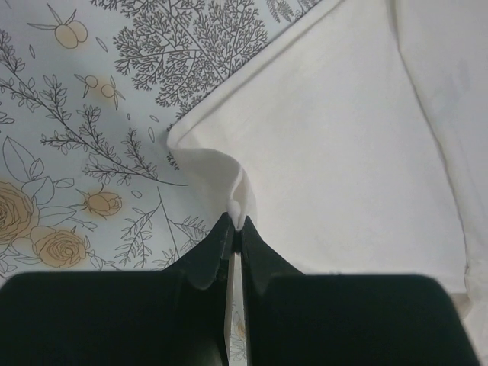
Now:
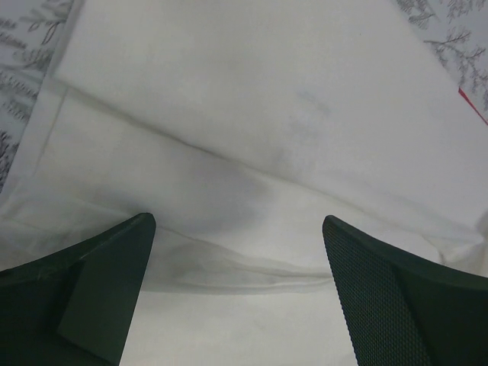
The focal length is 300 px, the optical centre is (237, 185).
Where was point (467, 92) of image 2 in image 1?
out of view
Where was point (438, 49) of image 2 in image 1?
out of view
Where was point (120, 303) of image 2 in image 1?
on the gripper
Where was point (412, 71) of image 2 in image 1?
out of view
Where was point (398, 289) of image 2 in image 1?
on the gripper
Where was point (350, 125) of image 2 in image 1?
[439, 107]
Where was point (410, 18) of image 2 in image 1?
out of view
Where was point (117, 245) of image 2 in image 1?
on the gripper
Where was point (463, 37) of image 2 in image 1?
out of view
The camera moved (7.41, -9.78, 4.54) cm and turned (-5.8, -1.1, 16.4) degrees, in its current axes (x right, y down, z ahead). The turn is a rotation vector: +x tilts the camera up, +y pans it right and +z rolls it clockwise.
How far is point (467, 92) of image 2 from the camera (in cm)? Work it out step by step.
Match in image 1: out of view, so can't triangulate
Estimated depth ≈ 23.2 cm
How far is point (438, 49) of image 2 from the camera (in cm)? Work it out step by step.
Match in image 1: out of view, so can't triangulate
Estimated depth ≈ 20.2 cm
